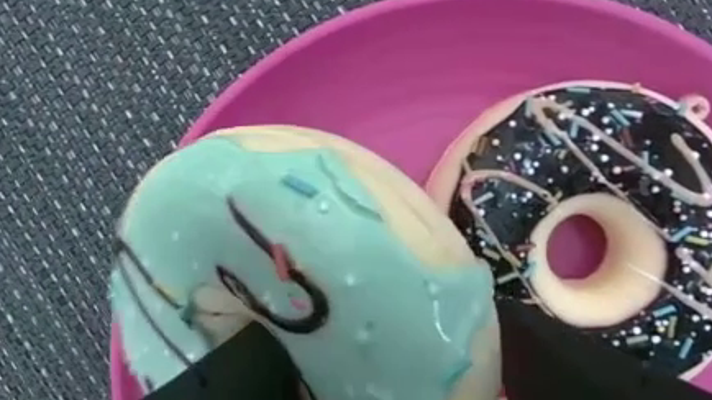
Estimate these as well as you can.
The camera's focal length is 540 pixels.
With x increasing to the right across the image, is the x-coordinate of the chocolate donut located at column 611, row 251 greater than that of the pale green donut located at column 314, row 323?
yes
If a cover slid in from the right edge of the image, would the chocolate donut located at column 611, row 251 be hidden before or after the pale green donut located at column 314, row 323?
before
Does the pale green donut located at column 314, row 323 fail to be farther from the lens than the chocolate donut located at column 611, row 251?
yes
